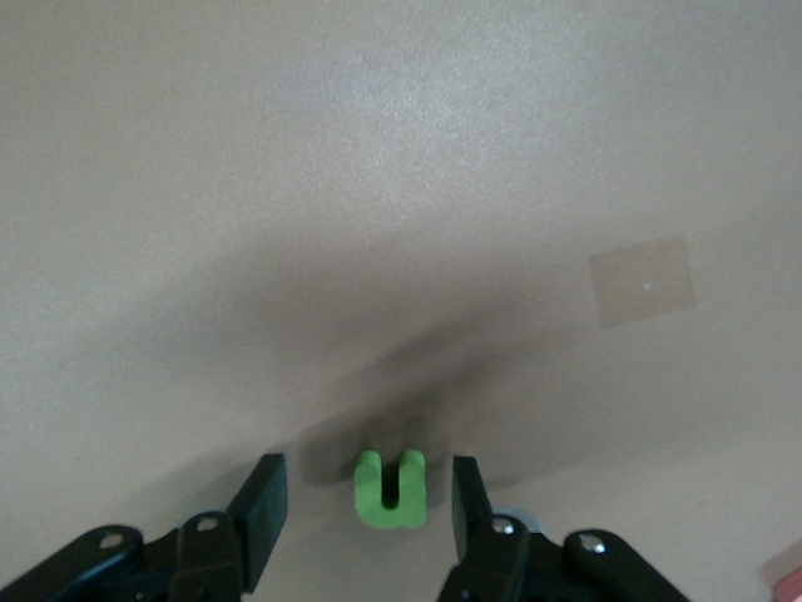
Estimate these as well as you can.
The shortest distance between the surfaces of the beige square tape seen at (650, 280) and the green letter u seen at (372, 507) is 7.1 cm.
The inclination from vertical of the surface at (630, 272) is 89 degrees.
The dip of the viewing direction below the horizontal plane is 80 degrees.
